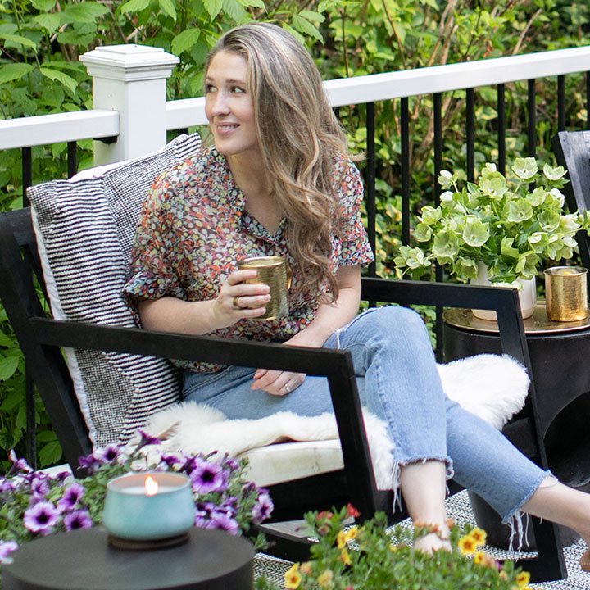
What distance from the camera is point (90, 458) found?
122 inches

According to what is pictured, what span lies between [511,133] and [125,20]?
322 centimetres

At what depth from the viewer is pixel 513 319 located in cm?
403

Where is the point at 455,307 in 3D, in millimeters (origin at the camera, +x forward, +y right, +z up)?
(4258, 352, -28)

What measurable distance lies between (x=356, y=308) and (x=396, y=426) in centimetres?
65

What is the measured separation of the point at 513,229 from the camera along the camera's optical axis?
445 cm

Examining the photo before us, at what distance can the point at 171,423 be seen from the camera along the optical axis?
12.1 ft

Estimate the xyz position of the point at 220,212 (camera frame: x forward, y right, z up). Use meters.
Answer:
(3.86, -0.15, 0.16)

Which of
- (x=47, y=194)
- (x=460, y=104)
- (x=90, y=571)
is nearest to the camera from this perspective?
(x=90, y=571)

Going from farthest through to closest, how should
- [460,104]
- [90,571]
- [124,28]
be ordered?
[460,104] → [124,28] → [90,571]

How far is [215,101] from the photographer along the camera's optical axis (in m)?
3.78

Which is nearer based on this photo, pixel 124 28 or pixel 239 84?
pixel 239 84

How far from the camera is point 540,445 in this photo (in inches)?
160

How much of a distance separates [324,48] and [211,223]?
4859 mm

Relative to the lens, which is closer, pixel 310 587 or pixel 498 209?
pixel 310 587

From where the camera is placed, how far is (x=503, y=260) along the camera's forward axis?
4.43 metres

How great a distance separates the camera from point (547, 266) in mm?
8117

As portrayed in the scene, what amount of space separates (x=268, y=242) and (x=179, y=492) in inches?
63.7

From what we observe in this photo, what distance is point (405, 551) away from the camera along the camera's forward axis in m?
2.52

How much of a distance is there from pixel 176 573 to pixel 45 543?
0.24 meters

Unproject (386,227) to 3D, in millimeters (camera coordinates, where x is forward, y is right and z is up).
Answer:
(7744, 365, 270)

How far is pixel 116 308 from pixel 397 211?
4.02 m

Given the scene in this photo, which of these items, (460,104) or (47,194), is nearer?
(47,194)
